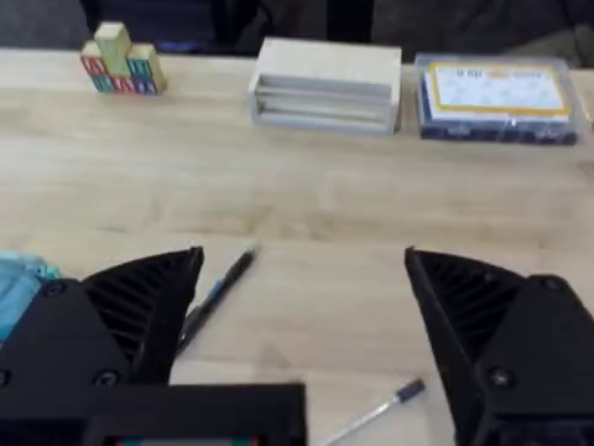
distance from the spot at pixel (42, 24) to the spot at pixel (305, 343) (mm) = 2504
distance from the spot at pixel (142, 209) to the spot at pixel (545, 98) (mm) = 500
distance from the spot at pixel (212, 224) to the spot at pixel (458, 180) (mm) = 289
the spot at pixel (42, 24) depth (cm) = 226.3
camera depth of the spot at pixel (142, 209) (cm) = 51.3
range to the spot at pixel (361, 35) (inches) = 61.2
